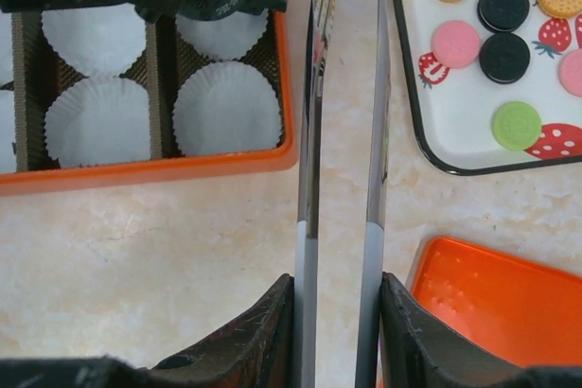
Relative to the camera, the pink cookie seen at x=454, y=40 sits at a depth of 37.9 centimetres.
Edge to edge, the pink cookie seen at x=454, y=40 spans 4.5 centimetres.
